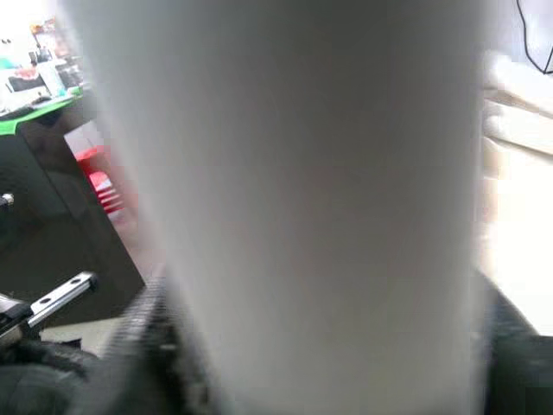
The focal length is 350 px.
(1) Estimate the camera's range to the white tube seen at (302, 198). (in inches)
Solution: Around 2 inches.
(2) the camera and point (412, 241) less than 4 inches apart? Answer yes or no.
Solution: yes
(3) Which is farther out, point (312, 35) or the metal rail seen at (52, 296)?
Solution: The farther one is the metal rail seen at (52, 296).
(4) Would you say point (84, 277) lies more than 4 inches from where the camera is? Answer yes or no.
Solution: yes
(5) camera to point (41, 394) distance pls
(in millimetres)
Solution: Point (41, 394) sits about 150 millimetres away.
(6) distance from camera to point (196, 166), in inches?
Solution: Close to 2 inches.
